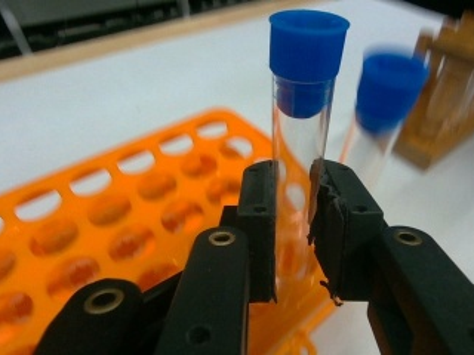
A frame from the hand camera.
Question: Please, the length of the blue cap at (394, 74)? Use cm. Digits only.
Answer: 2.1

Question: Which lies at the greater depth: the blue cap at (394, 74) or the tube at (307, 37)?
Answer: blue cap

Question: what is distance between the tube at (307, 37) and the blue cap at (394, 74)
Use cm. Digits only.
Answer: 3.6

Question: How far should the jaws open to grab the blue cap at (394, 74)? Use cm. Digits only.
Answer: 1.5

